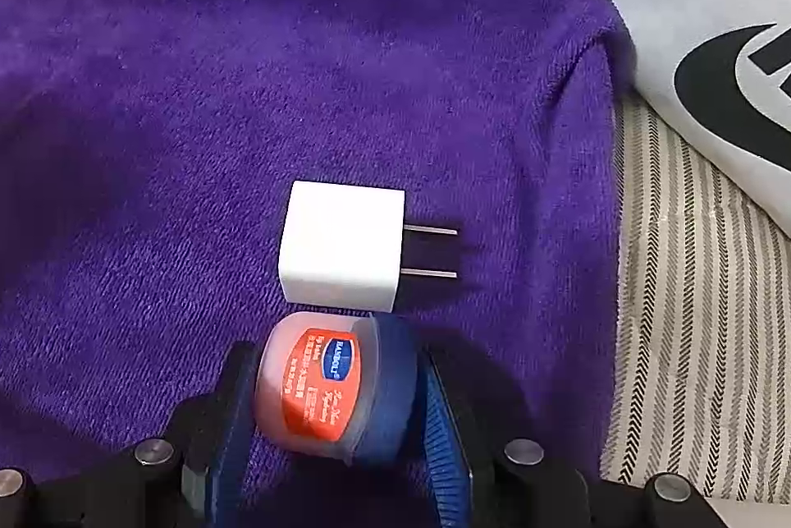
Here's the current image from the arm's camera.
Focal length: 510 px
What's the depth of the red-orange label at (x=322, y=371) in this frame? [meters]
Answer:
0.106 meters
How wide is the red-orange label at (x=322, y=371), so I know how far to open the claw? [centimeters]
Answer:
1.6 centimeters
